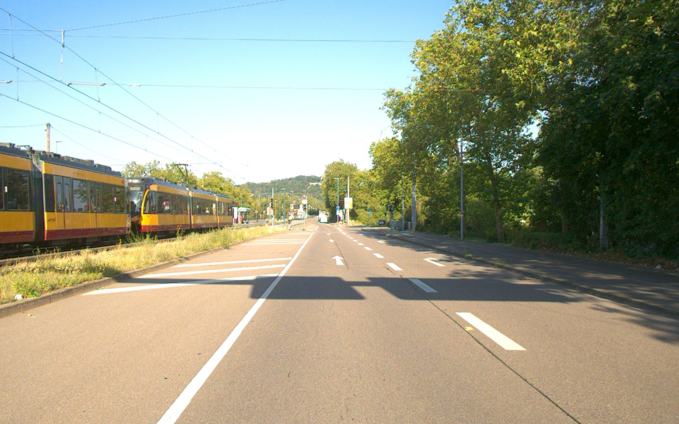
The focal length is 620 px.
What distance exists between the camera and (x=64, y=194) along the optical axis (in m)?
25.3

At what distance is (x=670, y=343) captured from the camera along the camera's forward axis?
797 cm

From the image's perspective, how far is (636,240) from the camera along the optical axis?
20.2 m

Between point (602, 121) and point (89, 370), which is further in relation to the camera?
point (602, 121)

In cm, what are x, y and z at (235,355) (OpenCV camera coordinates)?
(-114, 150, 680)

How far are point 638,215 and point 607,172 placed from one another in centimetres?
232

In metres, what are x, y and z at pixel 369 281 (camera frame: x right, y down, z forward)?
(0.74, 1.64, 15.36)

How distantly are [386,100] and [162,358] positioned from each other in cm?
5309

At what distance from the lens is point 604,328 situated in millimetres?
9063

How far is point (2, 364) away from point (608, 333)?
7527mm

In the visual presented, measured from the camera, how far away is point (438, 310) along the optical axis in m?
10.5

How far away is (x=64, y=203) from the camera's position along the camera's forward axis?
2503cm

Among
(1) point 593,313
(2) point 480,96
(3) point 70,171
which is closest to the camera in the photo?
(1) point 593,313

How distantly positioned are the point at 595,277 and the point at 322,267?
8.23 metres

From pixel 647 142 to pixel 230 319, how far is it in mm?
12164

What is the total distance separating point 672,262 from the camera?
17.2 metres

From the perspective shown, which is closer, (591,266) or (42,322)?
(42,322)

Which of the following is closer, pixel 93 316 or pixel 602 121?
pixel 93 316

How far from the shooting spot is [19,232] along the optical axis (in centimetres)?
2150

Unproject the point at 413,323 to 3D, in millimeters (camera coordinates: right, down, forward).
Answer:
(1081, 1558, 9033)

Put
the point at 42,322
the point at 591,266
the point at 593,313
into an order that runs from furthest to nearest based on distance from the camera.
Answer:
the point at 591,266, the point at 593,313, the point at 42,322

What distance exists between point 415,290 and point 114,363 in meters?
8.20

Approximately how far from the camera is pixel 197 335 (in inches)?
311
